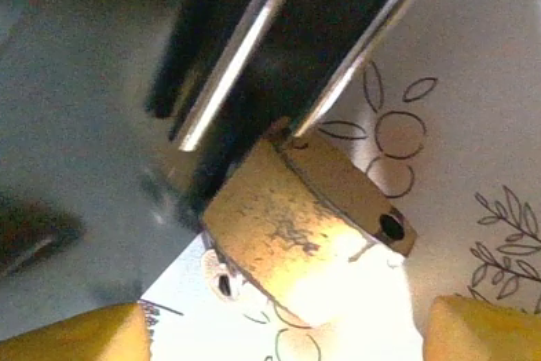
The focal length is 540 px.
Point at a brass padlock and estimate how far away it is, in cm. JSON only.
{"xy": [296, 219], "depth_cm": 8.7}
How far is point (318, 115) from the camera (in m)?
0.09
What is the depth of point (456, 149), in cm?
9.6
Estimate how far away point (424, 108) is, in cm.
9.9
